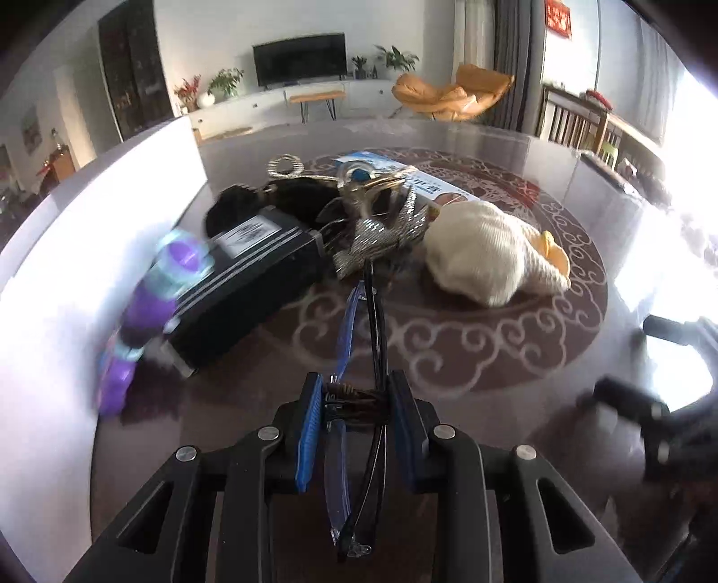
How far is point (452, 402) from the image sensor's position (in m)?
0.137

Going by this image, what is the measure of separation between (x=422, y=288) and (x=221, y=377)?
14.2 cm

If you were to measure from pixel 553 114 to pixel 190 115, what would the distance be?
371.4 cm

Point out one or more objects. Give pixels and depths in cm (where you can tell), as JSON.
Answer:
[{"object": "purple bottle", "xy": [148, 310], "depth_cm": 11.1}, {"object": "blue-white carton", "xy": [431, 184], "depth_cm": 23.1}, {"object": "sparkly silver bow", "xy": [386, 233], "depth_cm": 18.7}, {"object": "black box", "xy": [251, 265], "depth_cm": 15.5}, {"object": "white board", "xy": [90, 233]}]

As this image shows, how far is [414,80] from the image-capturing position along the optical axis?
65.36 inches

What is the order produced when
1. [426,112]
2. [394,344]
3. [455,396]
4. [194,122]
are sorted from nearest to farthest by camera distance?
[455,396], [394,344], [426,112], [194,122]

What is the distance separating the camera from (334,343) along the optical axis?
16.1 cm

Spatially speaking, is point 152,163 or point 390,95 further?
point 390,95

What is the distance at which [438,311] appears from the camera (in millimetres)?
173

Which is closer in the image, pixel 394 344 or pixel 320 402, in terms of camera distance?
pixel 320 402

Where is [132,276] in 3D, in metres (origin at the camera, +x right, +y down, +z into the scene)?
(-0.182, -0.029, 0.175)

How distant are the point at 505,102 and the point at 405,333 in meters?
3.092

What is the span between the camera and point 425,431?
0.079 meters

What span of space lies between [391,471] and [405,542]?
3.8 cm

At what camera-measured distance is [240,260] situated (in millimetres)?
159

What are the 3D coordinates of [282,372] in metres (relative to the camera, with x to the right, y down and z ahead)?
(-0.040, 0.035, 0.152)

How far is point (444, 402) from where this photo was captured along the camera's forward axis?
13.7 cm

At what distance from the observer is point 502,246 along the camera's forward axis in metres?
0.151
